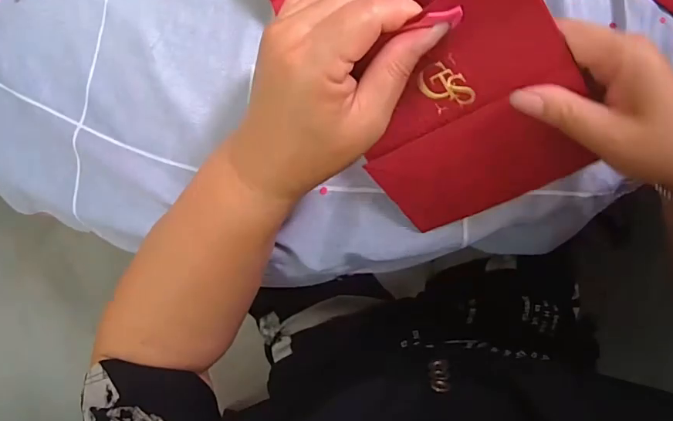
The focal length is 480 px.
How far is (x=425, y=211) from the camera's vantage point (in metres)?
0.310

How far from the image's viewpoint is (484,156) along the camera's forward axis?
0.276 m

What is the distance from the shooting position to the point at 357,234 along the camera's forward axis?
32.5 cm

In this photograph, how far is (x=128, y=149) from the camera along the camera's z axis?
0.338m

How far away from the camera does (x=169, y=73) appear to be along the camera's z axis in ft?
1.104

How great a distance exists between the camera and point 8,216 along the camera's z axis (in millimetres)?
1245

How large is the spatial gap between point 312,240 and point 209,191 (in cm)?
9.0

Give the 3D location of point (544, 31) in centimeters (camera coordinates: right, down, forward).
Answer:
(10.3, -8.6, 20.7)

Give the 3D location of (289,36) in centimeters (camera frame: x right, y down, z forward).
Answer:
(-2.2, -7.7, 20.3)

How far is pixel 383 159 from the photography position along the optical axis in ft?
0.946

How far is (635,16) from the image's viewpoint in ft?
1.003

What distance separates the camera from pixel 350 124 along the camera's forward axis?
21.9cm

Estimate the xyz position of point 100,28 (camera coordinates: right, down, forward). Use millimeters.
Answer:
(-201, -142, 340)
